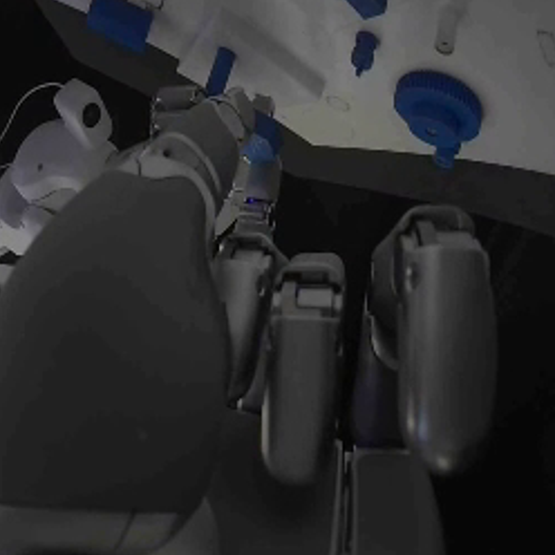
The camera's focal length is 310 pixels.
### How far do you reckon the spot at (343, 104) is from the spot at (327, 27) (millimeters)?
114

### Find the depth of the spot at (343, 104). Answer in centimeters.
26.7

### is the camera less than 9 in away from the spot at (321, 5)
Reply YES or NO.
YES

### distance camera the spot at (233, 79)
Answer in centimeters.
27.4

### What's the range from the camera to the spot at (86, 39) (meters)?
0.338

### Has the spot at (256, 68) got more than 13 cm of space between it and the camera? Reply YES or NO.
YES

